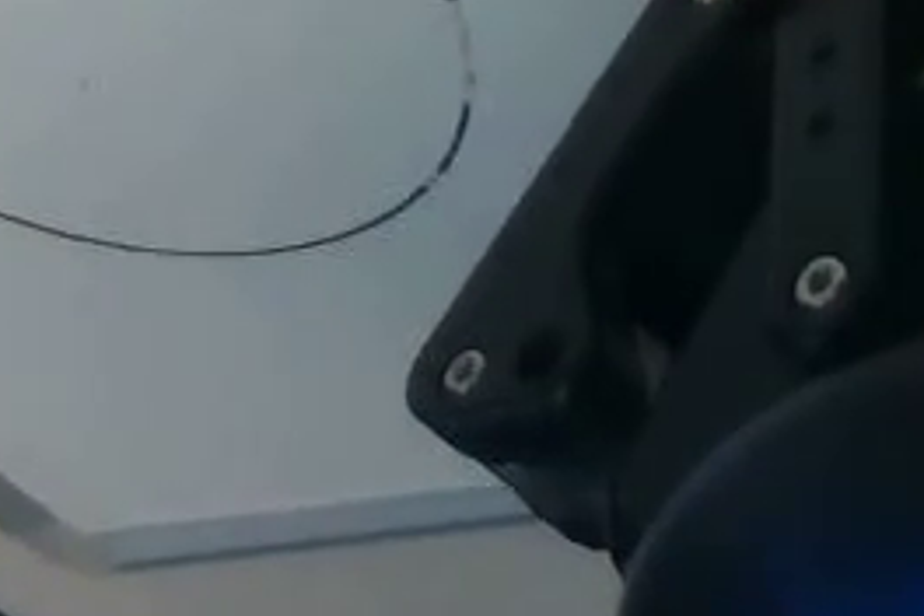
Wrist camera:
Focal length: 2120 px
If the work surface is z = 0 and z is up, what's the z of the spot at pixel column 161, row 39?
0.0 inches.
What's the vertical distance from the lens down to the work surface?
9.1 inches.
